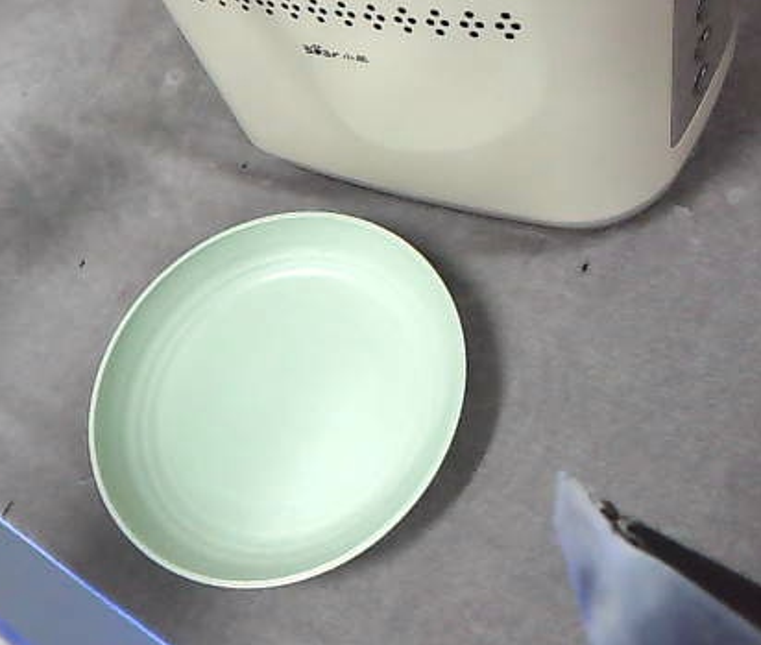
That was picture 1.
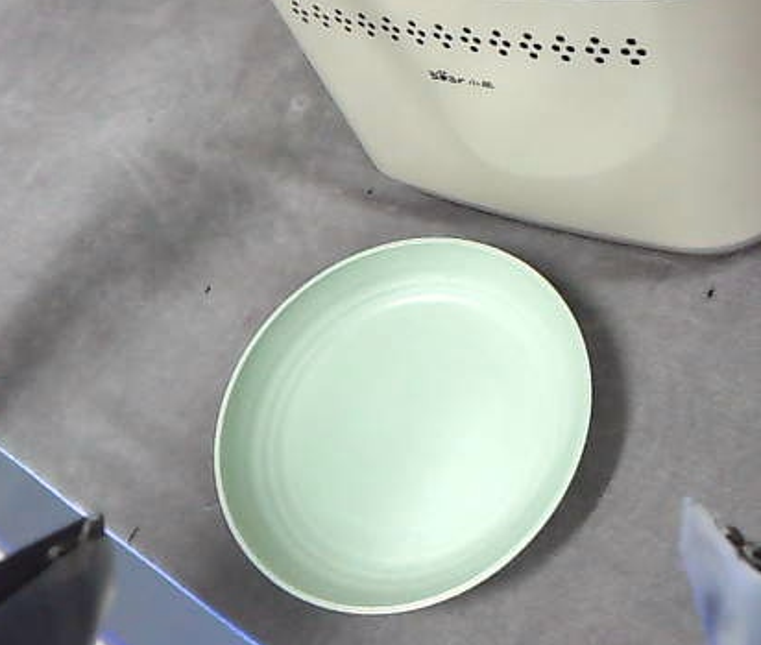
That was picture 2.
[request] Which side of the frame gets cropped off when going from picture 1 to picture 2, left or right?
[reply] right
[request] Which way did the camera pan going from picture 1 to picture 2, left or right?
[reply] left
